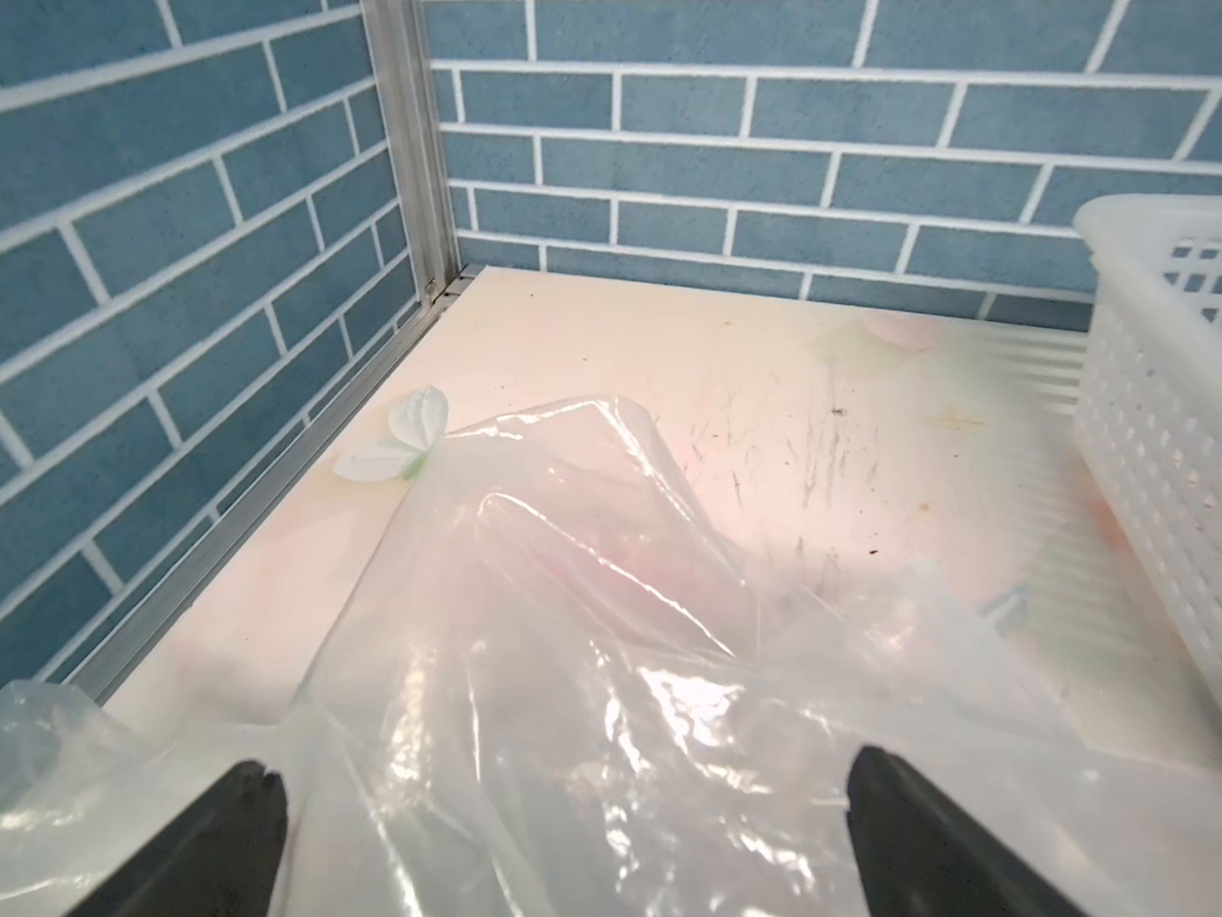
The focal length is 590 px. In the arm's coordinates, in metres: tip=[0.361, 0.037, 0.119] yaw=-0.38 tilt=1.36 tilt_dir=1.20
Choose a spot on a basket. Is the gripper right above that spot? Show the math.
Basket: pixel (1171, 427)
Where the gripper would land: below the picture
Error right in the picture ≈ 0.223 m
Error up in the picture ≈ 0.128 m
Picture right, in the arm's axes = (cos(yaw), sin(yaw)) = (cos(-0.38), sin(-0.38)) = (0.929, -0.371)
Picture up, in the arm's axes = (-sin(yaw), cos(yaw)) = (0.371, 0.929)
Move = error right · picture right + error up · picture up = 0.223 · (0.929, -0.371) + 0.128 · (0.371, 0.929) = (0.255, 0.036) m
Goal = tip + move = (0.361, 0.037) + (0.255, 0.036) = (0.616, 0.073) m
Distance to move = √(0.255² + 0.036²) = 0.258 m
Lined up (within 0.02 m)? 0.258 ≥ 0.02, so no
